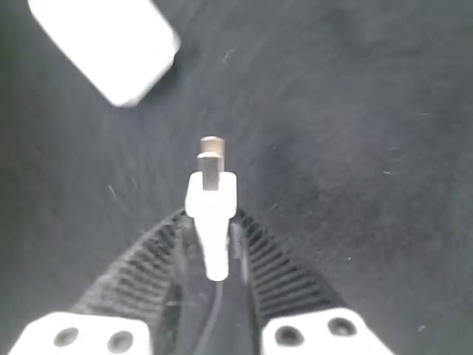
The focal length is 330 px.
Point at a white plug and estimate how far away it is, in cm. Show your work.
Position in the image: (211, 199)
Endpoints: (185, 208), (236, 208)
Apparent span = 236 - 185 = 51 px
Real span: about 1.8 cm
Distance from the camera = focal length * real span / apparent span = 330 * 1.8 / 51 = 11.6 cm
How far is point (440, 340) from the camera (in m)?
0.192
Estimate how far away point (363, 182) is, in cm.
17.1
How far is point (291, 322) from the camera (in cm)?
7.5
